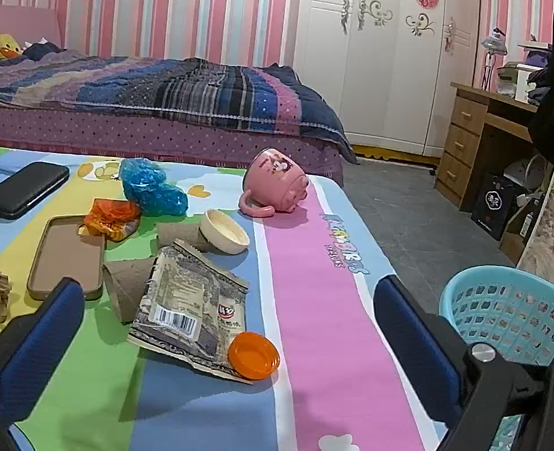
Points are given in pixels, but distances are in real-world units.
What's the straight distance from pixel (301, 180) over to pixel (81, 402)? Roughly is fine. Don't use digits.
fifteen inches

Measure how far pixel (220, 313) and pixel (236, 103) are from each other. Roughly is fine. Don't use digits.
forty-one inches

Of pixel (220, 313) and pixel (81, 402), is the latter farther from the camera?
nope

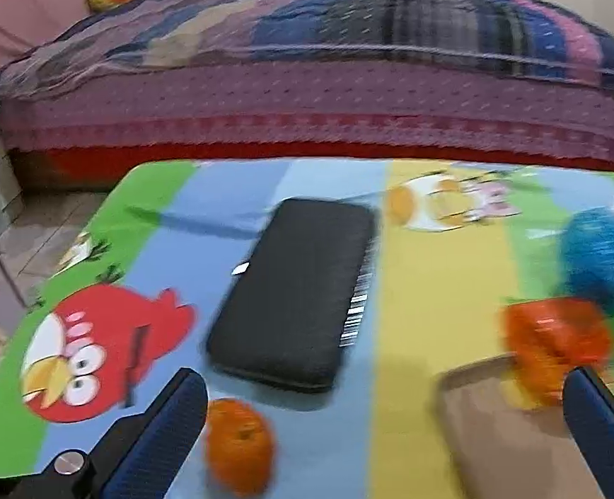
What's the straight distance from pixel (322, 428) over to pixel (340, 226)? Roughly is fine. Don't use digits.
six inches

Measure how far pixel (189, 344) and pixel (83, 404) are from each other. Roughly is fine. Don't use digits.
three inches

Of pixel (322, 428) and pixel (562, 182), is the latter farther from the camera?
yep

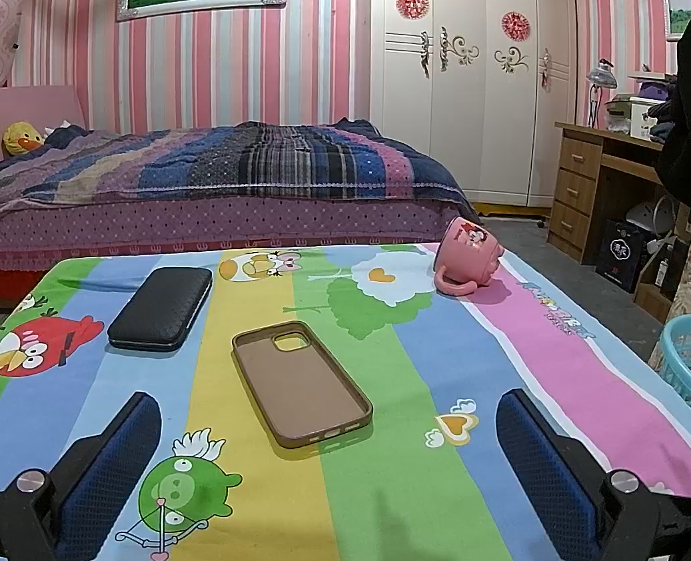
What's the straight distance from pixel (595, 122) over to pixel (439, 108)? Roughly is fine. Don't use digits.
forty-two inches

Measure how far pixel (276, 29) and pixel (49, 442) are from each other. Roughly is fine. Don't use digits.
one hundred twenty-four inches

Of pixel (595, 122) and pixel (242, 227), is the latter farther from the camera?
nope

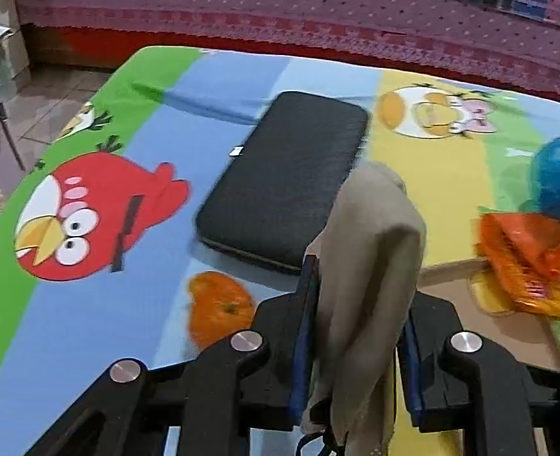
What's the straight distance from pixel (186, 186) over to pixel (505, 234)? Roughly is fine. Don't use digits.
eight inches

Measure how far pixel (192, 17) and pixel (179, 26) are from each other. Roughly is fine. Don't use digits.
two inches

Of pixel (186, 186) and pixel (505, 234), is the latter farther from the camera?
nope

